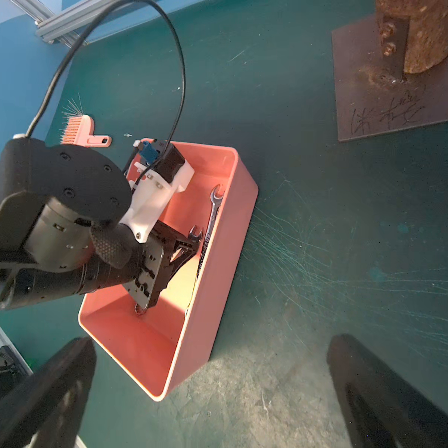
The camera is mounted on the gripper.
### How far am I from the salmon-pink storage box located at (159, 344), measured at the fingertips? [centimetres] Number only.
24.8

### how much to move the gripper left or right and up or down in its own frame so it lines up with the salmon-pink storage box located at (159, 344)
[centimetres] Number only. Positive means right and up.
(-5.7, -18.7)

